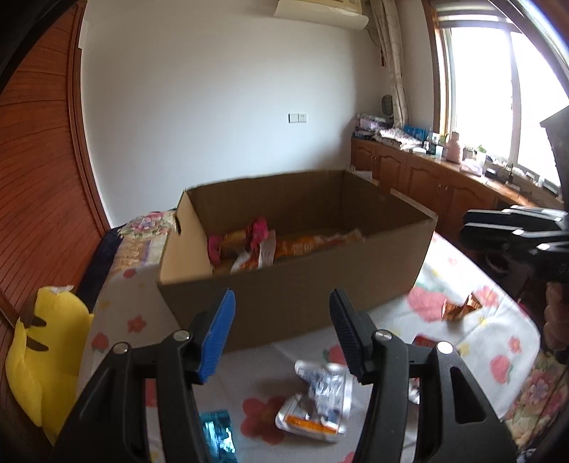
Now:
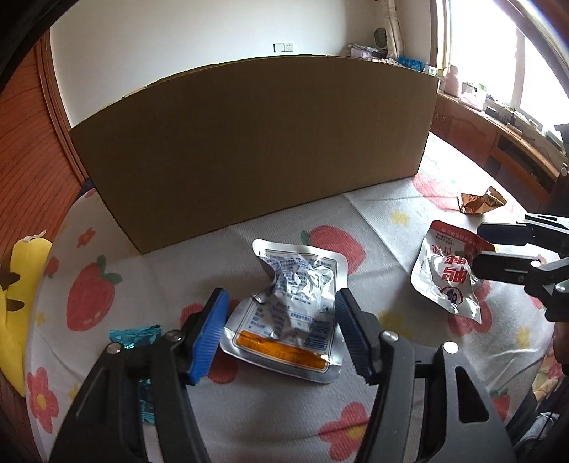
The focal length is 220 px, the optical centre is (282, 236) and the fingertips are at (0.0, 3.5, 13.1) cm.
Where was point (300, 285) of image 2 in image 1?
[323, 390]
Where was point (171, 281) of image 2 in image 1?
[231, 380]
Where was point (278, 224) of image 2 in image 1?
[308, 344]
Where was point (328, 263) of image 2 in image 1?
[340, 373]
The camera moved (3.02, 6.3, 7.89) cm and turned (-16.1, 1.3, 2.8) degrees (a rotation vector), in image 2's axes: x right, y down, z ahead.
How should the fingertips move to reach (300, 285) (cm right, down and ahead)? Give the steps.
Match in image 1: (323, 390)
Lens distortion: too large to triangulate
Depth ≈ 12.1 cm
Right of the camera = (x − centre x) × depth ÷ focal length = (300 − 282) × 12.1 ÷ 220 = 1.0 cm
Down from the camera = (y − centre y) × depth ÷ focal length = (285 − 236) × 12.1 ÷ 220 = 2.7 cm
Offset = (right, down, depth) − fingertips = (1.0, 2.7, 12.1) − (0.0, 3.5, 13.1) = (1.0, -0.8, -1.0) cm
Between the fingers? yes
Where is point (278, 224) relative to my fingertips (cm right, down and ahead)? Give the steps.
Match in image 1: (308, 344)
Lens distortion: too large to triangulate
Depth ≈ 17.6 cm
Right of the camera = (x − centre x) × depth ÷ focal length = (278 − 282) × 17.6 ÷ 220 = -0.3 cm
Down from the camera = (y − centre y) × depth ÷ focal length = (224 − 236) × 17.6 ÷ 220 = -1.0 cm
Offset = (right, down, depth) − fingertips = (-0.3, -1.0, 17.6) − (0.0, 3.5, 13.1) = (-0.3, -4.5, 4.5) cm
Between the fingers? no
